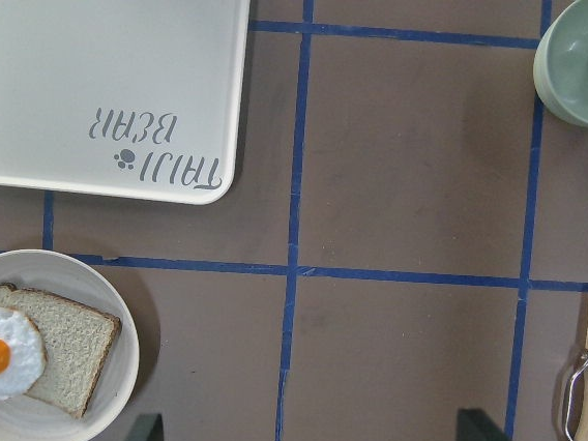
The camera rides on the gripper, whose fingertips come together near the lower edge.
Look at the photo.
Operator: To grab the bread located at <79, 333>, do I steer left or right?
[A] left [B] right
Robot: A
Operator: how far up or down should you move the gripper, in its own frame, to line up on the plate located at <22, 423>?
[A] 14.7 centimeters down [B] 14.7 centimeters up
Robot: A
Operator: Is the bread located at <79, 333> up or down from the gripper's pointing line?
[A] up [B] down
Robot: B
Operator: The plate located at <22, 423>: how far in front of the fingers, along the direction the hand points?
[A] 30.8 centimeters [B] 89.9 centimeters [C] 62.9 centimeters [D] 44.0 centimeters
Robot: A
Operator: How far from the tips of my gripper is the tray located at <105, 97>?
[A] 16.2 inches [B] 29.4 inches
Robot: A
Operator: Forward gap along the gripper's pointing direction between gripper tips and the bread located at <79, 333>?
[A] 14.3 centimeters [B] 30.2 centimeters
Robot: B
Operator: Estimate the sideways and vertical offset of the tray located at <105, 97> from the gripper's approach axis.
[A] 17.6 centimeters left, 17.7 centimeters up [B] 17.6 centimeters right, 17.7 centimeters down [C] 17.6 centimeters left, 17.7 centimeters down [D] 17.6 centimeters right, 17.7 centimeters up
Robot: A
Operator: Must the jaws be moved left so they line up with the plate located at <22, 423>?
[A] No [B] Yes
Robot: B
